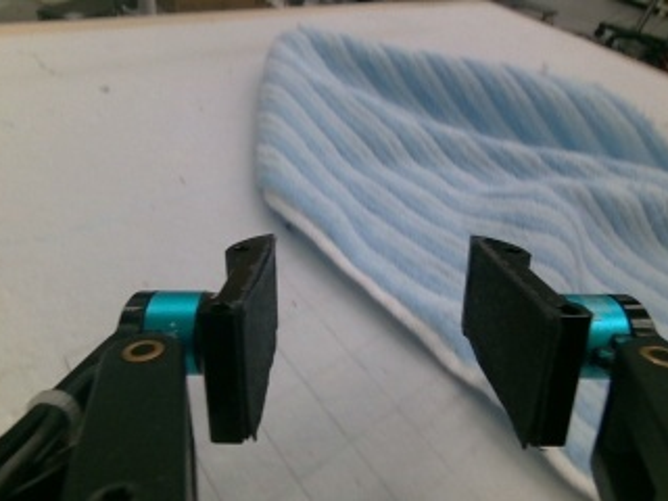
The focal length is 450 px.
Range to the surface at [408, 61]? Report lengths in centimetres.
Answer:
28.2 cm
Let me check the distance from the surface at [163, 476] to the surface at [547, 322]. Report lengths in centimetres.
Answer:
6.0 cm
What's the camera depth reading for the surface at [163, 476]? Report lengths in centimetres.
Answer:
4.7 cm
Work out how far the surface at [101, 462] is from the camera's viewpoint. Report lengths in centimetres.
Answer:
4.8 cm
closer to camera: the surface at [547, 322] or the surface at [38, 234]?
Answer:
The surface at [547, 322]
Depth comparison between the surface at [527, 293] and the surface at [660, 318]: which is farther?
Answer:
The surface at [660, 318]
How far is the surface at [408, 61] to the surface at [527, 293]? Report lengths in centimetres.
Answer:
23.8 cm
